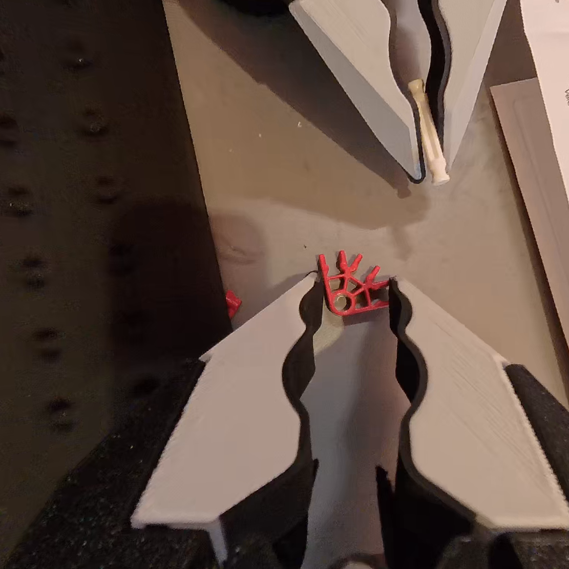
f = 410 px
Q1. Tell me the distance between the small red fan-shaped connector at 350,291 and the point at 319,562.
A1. 0.098m

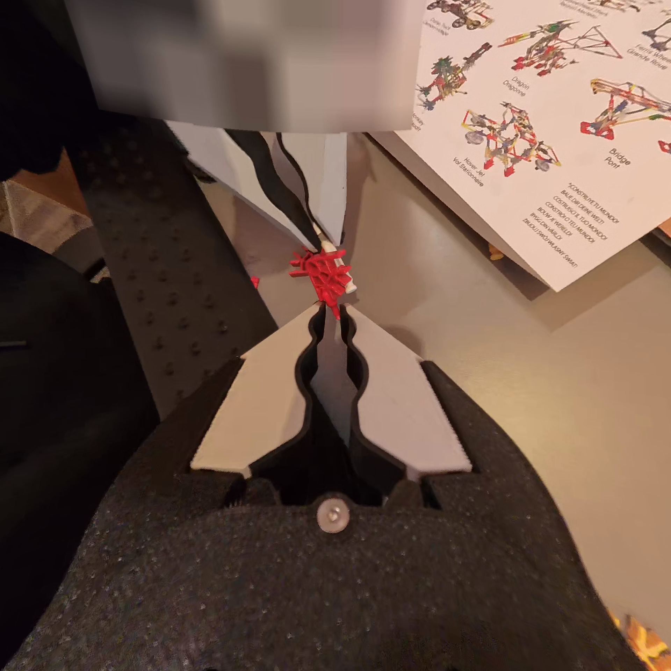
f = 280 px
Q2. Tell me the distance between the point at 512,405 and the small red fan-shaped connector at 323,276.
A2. 0.112m

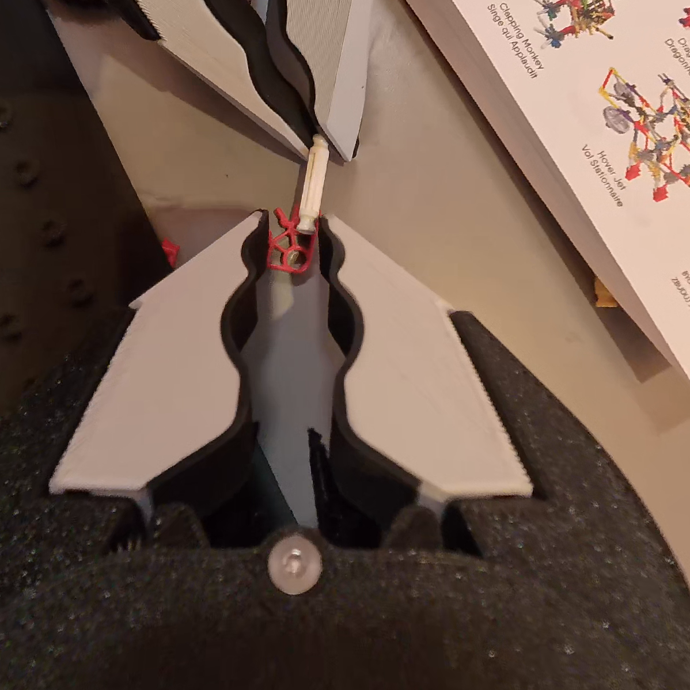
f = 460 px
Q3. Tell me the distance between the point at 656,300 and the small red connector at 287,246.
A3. 0.114m

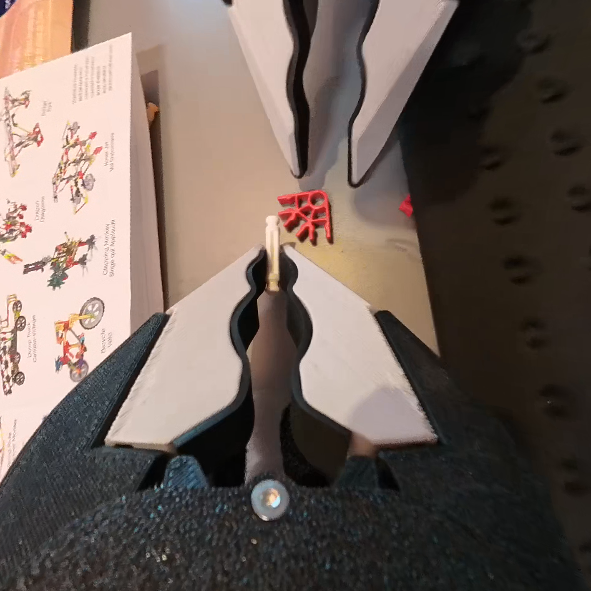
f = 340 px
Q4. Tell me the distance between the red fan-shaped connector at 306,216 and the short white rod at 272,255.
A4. 0.037m

